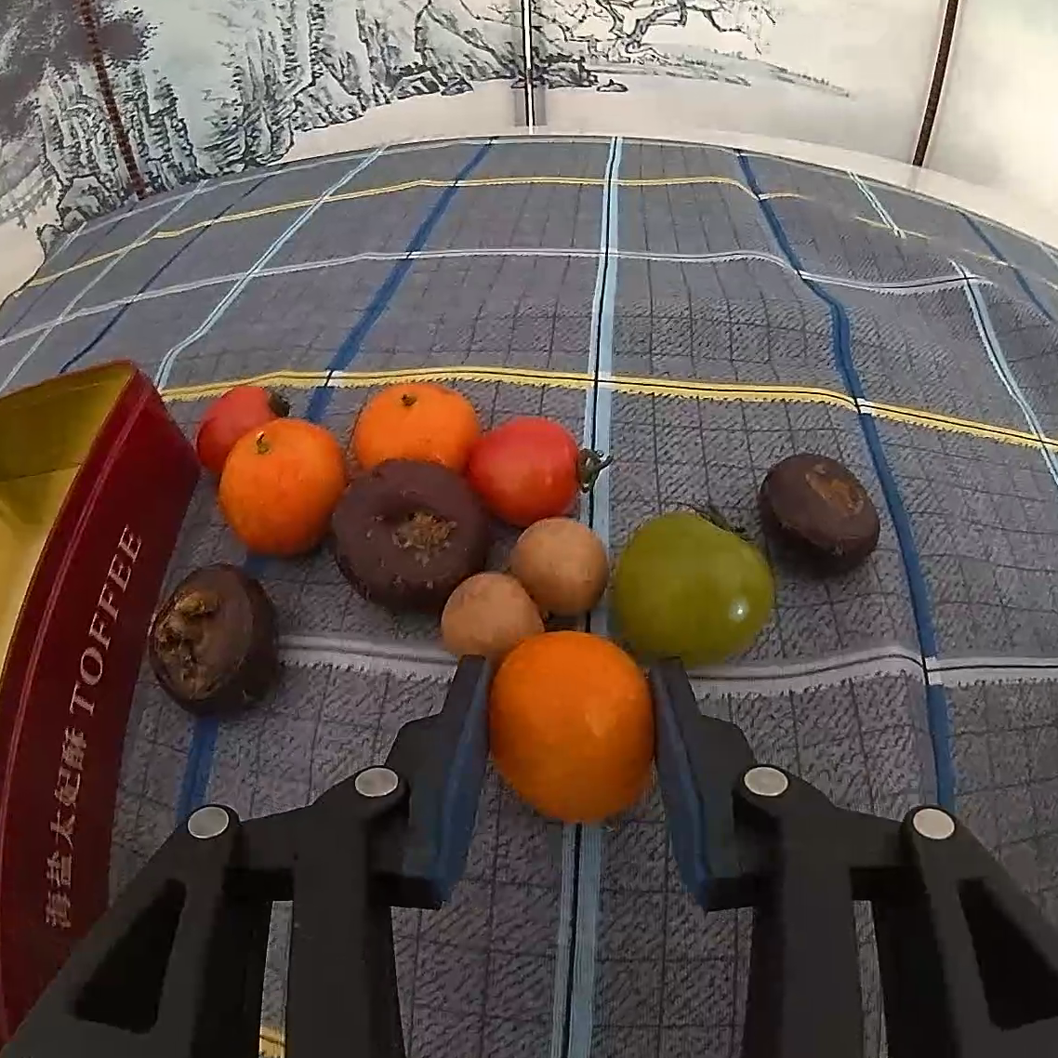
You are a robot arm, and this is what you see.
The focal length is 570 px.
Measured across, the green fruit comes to 4 centimeters.
